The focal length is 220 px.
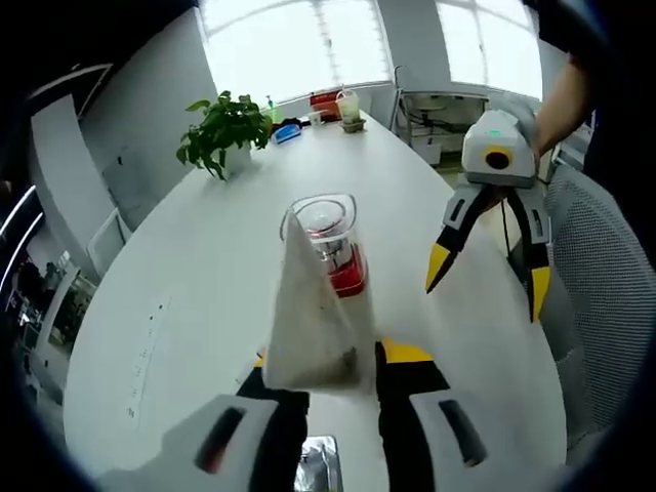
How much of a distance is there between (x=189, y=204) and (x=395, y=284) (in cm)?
76.9

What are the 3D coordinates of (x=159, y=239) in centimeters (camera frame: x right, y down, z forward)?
(-56.2, -1.8, 53.6)

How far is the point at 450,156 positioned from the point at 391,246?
90.42 inches

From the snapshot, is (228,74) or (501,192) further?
(228,74)

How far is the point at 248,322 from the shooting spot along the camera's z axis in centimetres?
26.2

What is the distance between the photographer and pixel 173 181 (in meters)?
2.12

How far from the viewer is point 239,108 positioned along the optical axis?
2.032ft

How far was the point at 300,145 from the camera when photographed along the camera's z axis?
2.733ft

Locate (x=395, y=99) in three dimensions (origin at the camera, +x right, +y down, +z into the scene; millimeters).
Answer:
(258, -597, 717)

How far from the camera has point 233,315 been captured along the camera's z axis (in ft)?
0.90

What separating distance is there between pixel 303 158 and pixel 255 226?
1.193ft

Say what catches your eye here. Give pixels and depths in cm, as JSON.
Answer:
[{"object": "potted plant", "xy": [221, 128], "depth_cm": 57.4}]

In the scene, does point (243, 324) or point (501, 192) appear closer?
point (501, 192)

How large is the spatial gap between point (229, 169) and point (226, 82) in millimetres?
1772

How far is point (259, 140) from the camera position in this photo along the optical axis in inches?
29.69

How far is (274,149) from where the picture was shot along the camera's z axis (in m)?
0.89

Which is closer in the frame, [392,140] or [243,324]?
[243,324]

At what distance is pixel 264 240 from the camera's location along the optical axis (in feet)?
1.27
